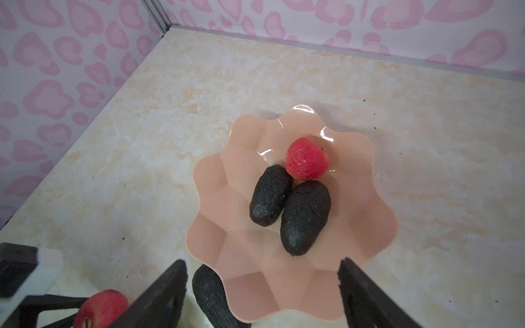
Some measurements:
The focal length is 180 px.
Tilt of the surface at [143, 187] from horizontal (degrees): 0°
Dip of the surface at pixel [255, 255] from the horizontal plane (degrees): 29°
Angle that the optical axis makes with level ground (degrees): 63°
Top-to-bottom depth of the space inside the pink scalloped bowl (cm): 6 centimetres
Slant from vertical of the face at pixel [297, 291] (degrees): 46°
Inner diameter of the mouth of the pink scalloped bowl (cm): 23 centimetres
